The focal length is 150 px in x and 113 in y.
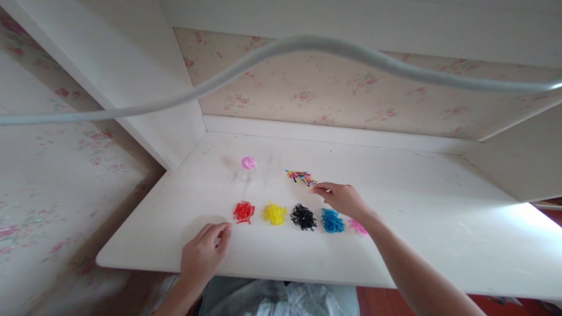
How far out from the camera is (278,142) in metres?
0.644

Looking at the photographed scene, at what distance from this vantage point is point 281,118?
1.978 feet

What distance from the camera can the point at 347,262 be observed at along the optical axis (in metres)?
0.348

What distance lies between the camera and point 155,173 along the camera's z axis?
0.534 meters

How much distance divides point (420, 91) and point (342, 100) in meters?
0.239

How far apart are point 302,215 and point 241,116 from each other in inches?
20.23

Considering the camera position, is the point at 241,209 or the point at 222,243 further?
the point at 241,209

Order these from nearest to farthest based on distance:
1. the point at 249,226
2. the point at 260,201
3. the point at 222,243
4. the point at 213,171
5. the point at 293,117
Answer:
the point at 222,243
the point at 249,226
the point at 260,201
the point at 213,171
the point at 293,117

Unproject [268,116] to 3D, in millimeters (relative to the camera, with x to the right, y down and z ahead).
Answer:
(-52, -217, 600)

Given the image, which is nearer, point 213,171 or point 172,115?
point 172,115

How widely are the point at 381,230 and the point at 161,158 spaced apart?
1.829 ft

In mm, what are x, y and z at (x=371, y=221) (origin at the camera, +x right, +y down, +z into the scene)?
(167, 156, 295)

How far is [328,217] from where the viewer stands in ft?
1.369

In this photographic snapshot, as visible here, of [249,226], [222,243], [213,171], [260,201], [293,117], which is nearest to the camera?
[222,243]

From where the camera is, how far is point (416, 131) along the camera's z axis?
2.310 feet

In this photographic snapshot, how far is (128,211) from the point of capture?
16.64 inches

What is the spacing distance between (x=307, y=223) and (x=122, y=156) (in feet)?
1.784

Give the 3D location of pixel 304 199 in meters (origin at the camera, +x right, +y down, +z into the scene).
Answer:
(0.069, 0.161, 0.458)

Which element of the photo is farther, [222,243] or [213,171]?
[213,171]

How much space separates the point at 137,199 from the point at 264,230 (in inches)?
16.72

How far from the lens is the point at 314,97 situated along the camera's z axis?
0.524 m

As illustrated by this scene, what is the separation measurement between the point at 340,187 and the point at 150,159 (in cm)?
60.3

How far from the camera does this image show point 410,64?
1.419 ft
